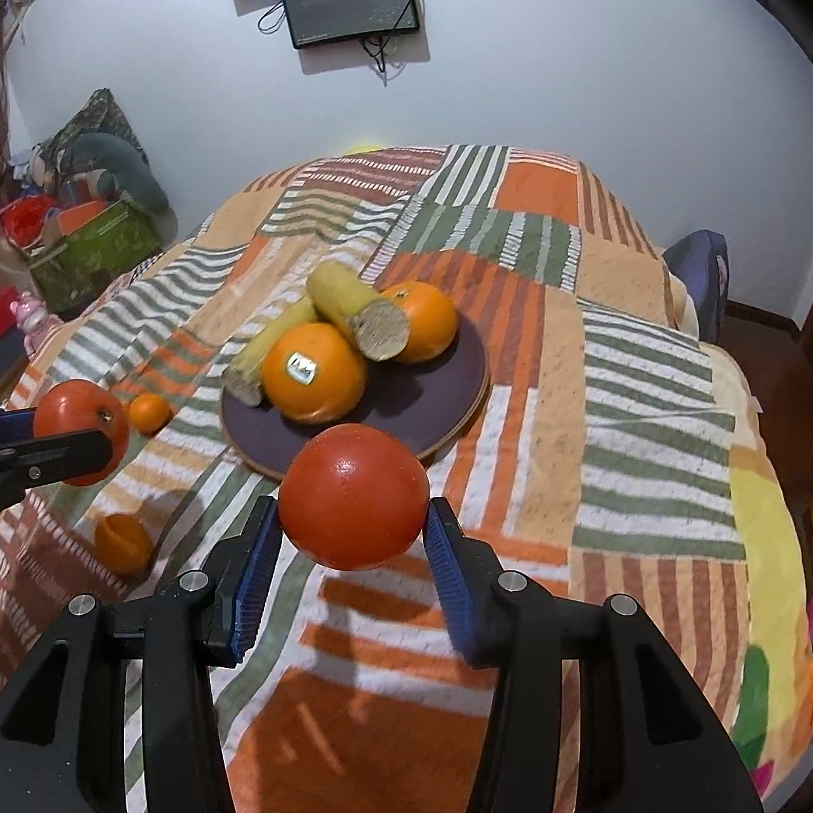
Sorting by position in the frame with the lowest in the image listed first, which of the red tomato at pixel (354, 492) or the smaller orange at pixel (431, 311) comes first?
The red tomato.
If the image is revealed gradually from the bottom up, which of the red tomato at pixel (354, 492) or the smaller orange at pixel (431, 311) appears first?
The red tomato.
